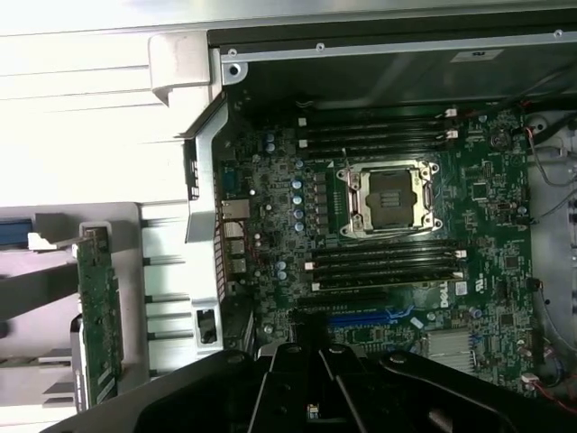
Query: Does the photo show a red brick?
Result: no
Query: Do you have the processor socket in sight?
Result: yes
Query: I'm wondering how far the surface at (548, 343) is from the surface at (540, 123).
Result: roughly 22.8 cm
Query: How far away does the surface at (512, 18) sit from the point where this was shot?
Result: roughly 20.2 cm
